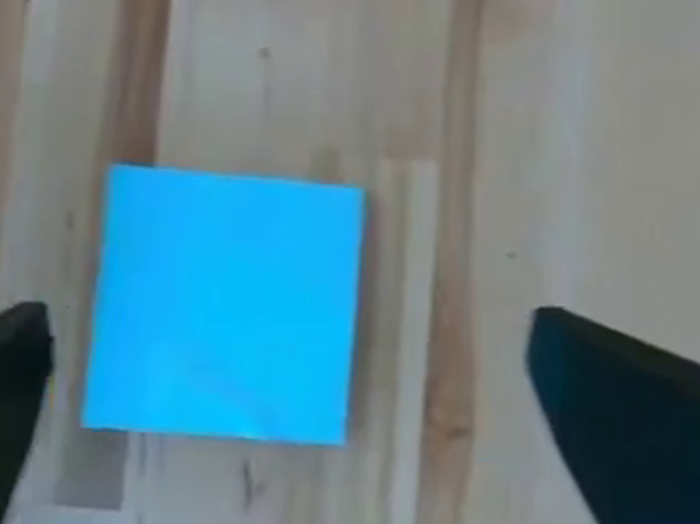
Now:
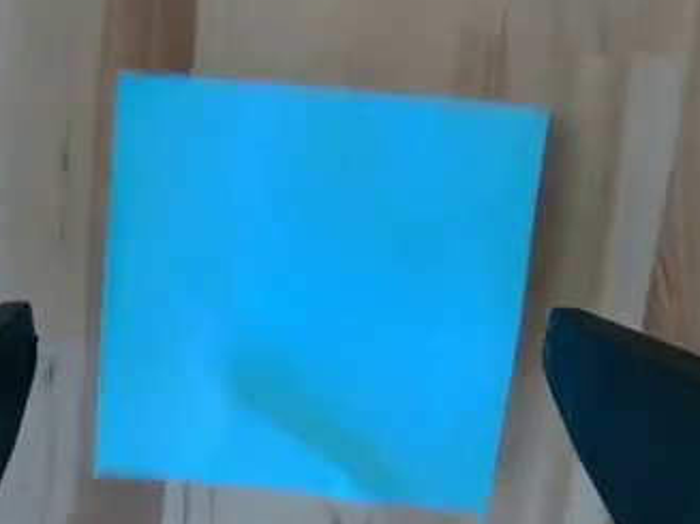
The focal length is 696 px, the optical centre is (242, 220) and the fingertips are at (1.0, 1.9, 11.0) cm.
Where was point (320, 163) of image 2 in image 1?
[233, 221]
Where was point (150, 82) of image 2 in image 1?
[129, 171]
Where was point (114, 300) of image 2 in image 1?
[104, 309]
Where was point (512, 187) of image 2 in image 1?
[345, 234]
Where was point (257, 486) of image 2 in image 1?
[195, 432]
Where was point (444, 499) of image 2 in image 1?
[315, 435]
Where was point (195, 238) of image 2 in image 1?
[157, 268]
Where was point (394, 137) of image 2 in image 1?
[276, 205]
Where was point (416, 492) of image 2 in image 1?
[295, 432]
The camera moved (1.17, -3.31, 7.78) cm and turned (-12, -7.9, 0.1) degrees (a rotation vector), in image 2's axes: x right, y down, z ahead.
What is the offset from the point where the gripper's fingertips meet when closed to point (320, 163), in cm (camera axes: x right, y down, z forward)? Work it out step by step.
Same point in image 1: (233, 221)
Lens distortion: small
Corrected for the turn = (233, 221) rotated by (12, 7.9, -0.1) degrees = (331, 72)
Disparity in y = 72 - 163 = -91 px
Pixels from centre = 72 - 220 = -148 px
Depth = (focal length * move down - pixels from centre * move ahead) / disparity = (696 * (-3.31) - (-148) * 7.78) / (-91) = (-2303.76 - (-1151.44)) / (-91) = -1152.32 / (-91) = 12.7 cm
Right of the camera = (x - centre x) * depth / focal length = (320 - 242) * 12.7 / 696 = 1.4 cm
Down from the camera = (y - centre y) * depth / focal length = (163 - 220) * 12.7 / 696 = -1.0 cm
From the fingertips = (right, down, depth) - fingertips = (1.4, -1.0, 12.7) - (1.0, 1.9, 11.0) = (0.4, -2.9, 1.7) cm
Would closing now pinch that exact spot? no
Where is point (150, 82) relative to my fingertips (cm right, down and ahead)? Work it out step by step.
Same point in image 1: (129, 171)
Lens distortion: small
Corrected for the turn = (129, 171) rotated by (12, 7.9, -0.1) degrees = (224, 22)
Disparity in x = 224 - 150 = 74 px
Pixels from centre = 224 - 242 = -18 px
Depth = (focal length * move right - pixels from centre * move ahead) / disparity = (696 * 1.17 - (-18) * 7.78) / 74 = (814.32 - (-140.04)) / 74 = 954.36 / 74 = 12.9 cm
Right of the camera = (x - centre x) * depth / focal length = (150 - 242) * 12.9 / 696 = -1.7 cm
Down from the camera = (y - centre y) * depth / focal length = (82 - 220) * 12.9 / 696 = -2.6 cm
From the fingertips = (right, down, depth) - fingertips = (-1.7, -2.6, 12.9) - (1.0, 1.9, 11.0) = (-2.7, -4.5, 1.9) cm
Would closing now pinch that exact spot? no
